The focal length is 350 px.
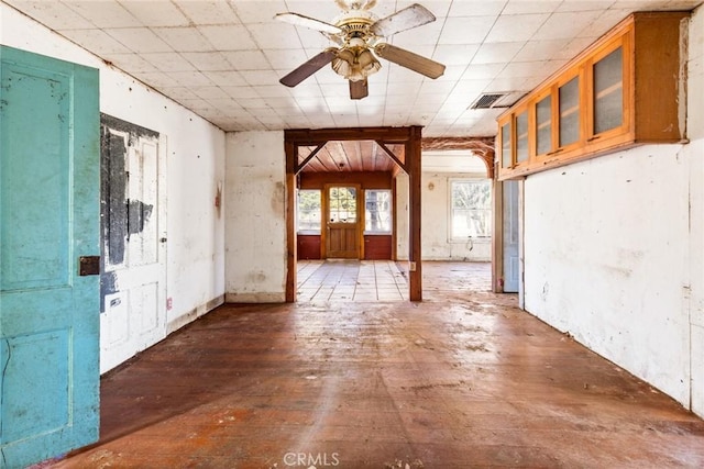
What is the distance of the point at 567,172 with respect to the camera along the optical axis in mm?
3613

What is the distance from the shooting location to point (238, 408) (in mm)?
2287

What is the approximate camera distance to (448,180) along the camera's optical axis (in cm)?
1005

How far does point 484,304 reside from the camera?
197 inches

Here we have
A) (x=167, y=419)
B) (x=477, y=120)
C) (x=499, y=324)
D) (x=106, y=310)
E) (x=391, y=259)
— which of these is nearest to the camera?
(x=167, y=419)

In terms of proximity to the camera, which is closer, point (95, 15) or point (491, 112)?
point (95, 15)

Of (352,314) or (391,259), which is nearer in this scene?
(352,314)

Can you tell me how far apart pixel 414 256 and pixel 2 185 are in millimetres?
4363

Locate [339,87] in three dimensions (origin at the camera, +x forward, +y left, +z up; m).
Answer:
(3.52, 0.13, 1.49)

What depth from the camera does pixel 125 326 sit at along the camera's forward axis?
308 centimetres

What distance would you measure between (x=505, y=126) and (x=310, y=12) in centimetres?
328

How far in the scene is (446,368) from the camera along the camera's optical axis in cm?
289

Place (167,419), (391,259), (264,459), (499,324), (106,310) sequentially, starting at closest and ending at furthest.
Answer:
(264,459)
(167,419)
(106,310)
(499,324)
(391,259)

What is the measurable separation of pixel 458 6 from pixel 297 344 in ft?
10.2

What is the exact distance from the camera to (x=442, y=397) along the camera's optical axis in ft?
7.94

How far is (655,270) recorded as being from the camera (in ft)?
8.14

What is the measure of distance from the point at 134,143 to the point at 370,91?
234 cm

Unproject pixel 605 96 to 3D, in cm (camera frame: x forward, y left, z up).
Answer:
(264, -192, 105)

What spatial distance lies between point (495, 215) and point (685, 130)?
3577 mm

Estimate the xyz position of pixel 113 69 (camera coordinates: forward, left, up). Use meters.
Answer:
(2.99, 2.05, 1.42)

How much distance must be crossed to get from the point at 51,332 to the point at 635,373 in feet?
12.8

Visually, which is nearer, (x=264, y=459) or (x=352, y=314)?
(x=264, y=459)

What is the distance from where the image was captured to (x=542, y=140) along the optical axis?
3.63 meters
